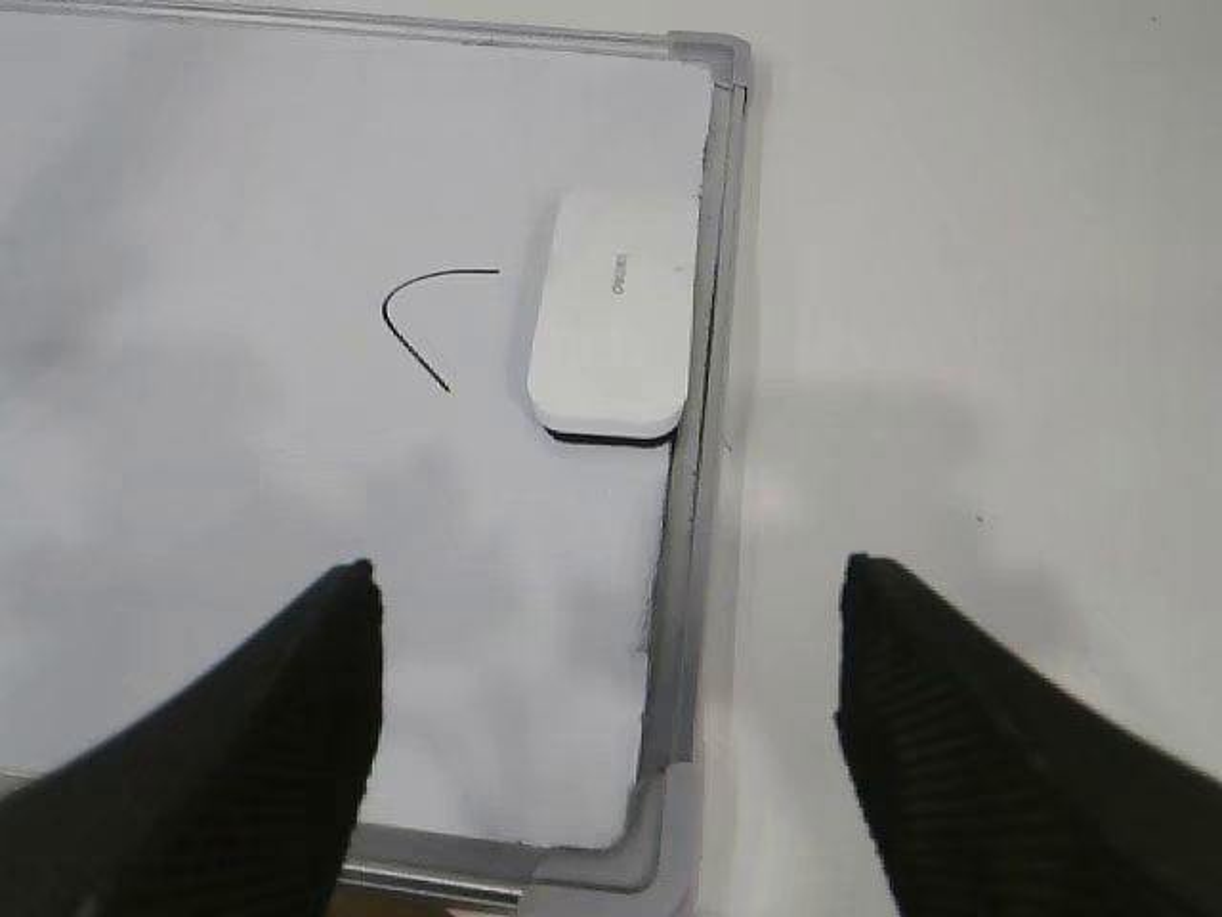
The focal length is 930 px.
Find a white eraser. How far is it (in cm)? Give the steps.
Position in the image: (613, 329)
Edges: (540, 310), (692, 320)
Apparent size = √((692 - 540)² + (320 - 310)²) = 152 px
Physical size ≈ 6.1 cm
Distance from the camera = focal length · physical size / apparent size = 930 · 6.1 / 152 = 37.3 cm
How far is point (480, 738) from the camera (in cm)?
29.7
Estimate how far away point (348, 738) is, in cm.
10.4
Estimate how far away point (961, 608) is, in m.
0.331
